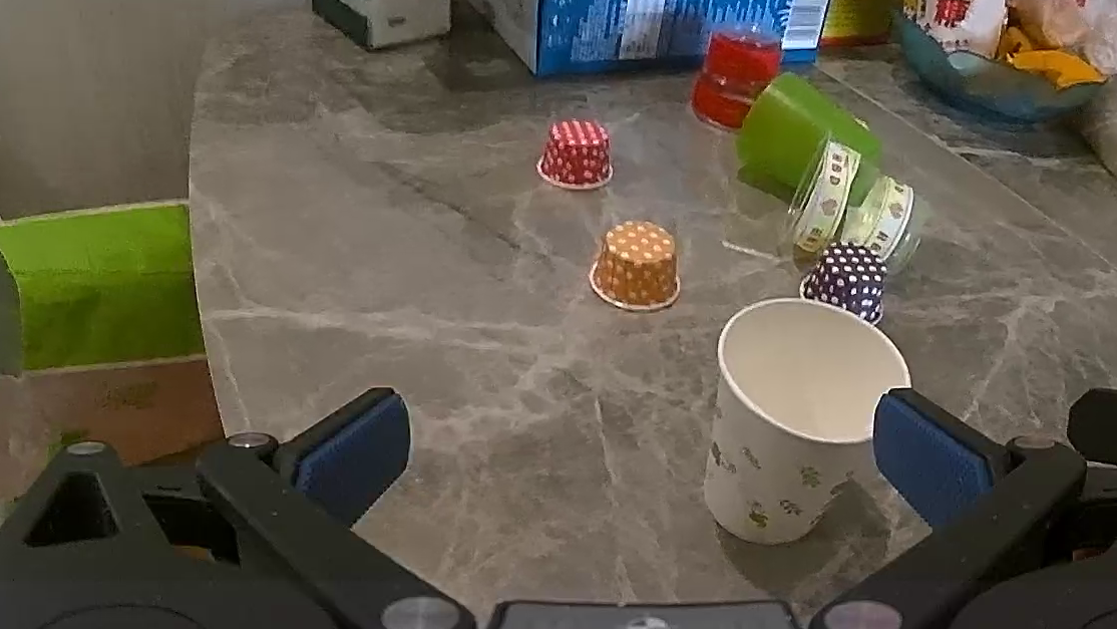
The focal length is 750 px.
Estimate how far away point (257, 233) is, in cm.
39.6
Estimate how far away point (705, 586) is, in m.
0.26
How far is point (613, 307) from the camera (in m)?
0.39
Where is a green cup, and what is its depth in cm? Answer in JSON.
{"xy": [787, 126], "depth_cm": 48.1}
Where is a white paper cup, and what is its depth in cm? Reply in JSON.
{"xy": [803, 375], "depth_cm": 28.4}
